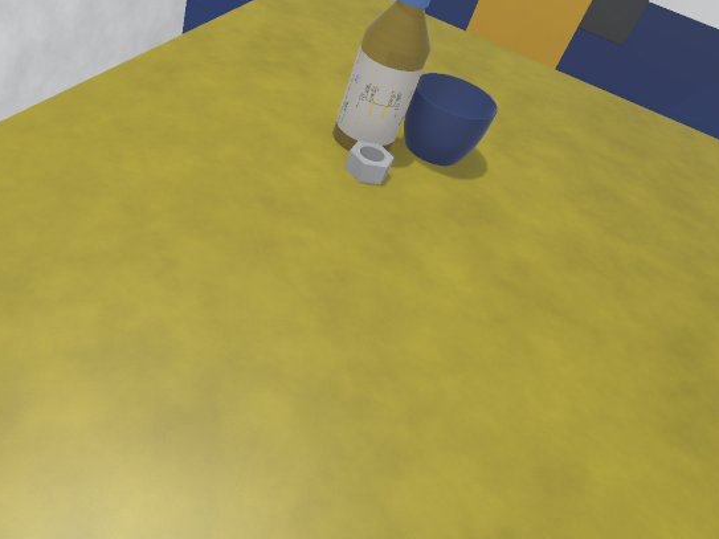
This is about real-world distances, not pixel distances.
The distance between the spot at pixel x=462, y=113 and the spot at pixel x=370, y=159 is 0.14 m.
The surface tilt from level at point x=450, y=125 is 88 degrees.
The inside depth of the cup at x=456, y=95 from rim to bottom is 0.06 m.
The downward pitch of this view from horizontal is 40 degrees.
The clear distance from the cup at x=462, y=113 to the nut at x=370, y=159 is 0.05 m.
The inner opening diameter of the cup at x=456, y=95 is 0.08 m.
